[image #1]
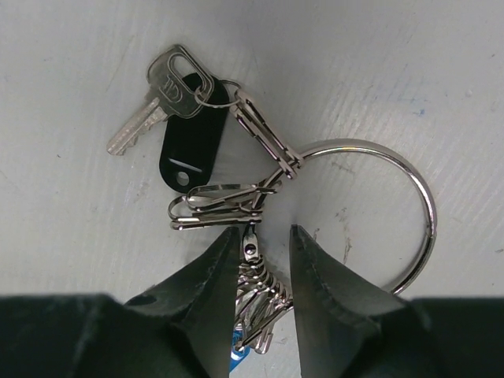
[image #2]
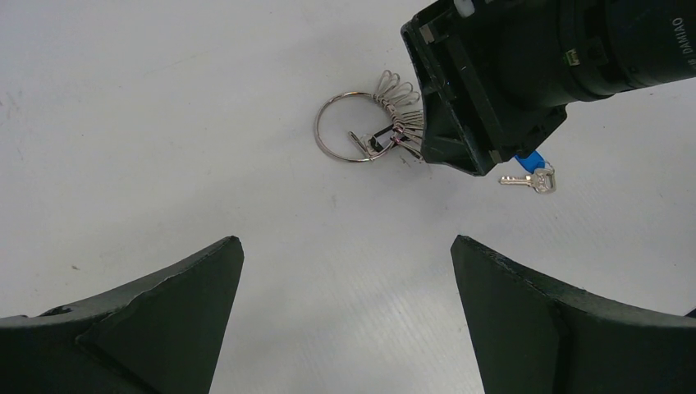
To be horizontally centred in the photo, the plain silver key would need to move left.
